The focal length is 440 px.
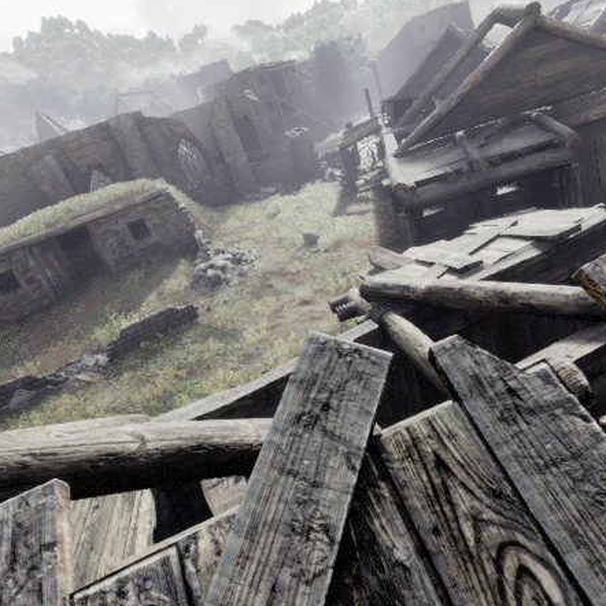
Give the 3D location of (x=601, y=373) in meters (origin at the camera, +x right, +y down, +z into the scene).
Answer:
(3.56, 0.83, 5.06)

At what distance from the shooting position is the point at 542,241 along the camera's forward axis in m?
7.35

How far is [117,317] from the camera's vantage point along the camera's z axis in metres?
17.2

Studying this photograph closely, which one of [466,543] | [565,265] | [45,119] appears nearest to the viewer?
[466,543]

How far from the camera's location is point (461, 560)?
4.74ft

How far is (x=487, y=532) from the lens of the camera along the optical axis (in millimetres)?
1468

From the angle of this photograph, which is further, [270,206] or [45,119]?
[45,119]

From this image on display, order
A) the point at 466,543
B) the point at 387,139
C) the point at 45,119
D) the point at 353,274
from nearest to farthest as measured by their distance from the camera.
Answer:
the point at 466,543 < the point at 353,274 < the point at 387,139 < the point at 45,119

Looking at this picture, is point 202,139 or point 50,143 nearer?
point 50,143

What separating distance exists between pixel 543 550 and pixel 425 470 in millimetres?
429

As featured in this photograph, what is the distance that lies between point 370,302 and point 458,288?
6.39 feet

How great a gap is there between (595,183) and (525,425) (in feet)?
48.9

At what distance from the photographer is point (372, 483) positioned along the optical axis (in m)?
1.61

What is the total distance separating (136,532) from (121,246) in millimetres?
15749

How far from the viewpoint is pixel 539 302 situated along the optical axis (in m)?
5.59

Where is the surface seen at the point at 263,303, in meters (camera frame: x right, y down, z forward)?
(-1.29, 0.00, 15.07)

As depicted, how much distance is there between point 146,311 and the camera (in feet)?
52.6

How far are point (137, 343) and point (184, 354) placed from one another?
2082mm

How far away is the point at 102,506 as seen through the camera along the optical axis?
5.10 metres

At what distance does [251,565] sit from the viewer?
4.85ft

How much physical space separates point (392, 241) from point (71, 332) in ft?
40.8

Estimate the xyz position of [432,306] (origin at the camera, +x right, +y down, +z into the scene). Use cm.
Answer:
(210, 4, 696)
